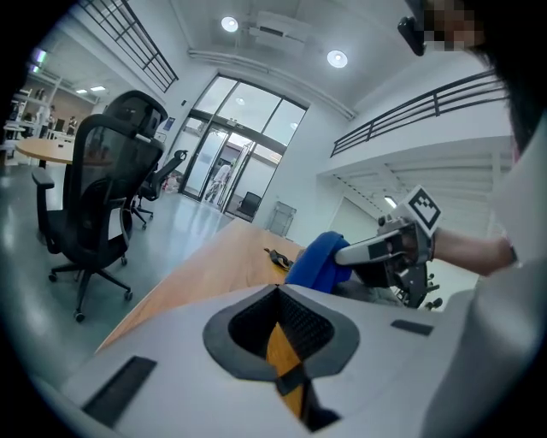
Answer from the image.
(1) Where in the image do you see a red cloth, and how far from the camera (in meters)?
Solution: There isn't a red cloth in this view.
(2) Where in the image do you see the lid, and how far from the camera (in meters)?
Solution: I can't see the lid here.
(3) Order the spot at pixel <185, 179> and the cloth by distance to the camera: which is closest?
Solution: The closer one is the cloth.
